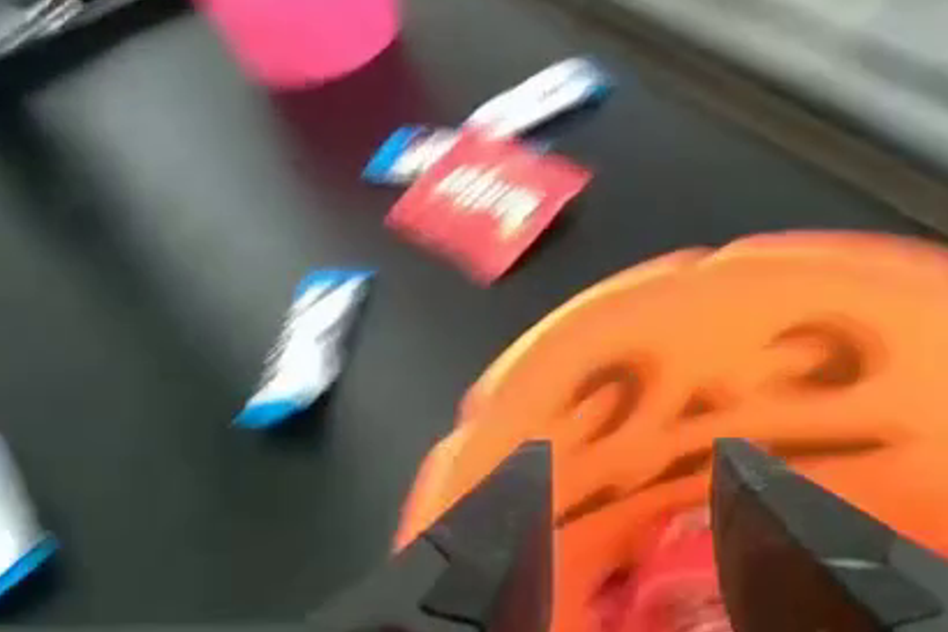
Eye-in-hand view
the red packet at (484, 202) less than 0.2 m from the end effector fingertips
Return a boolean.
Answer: False
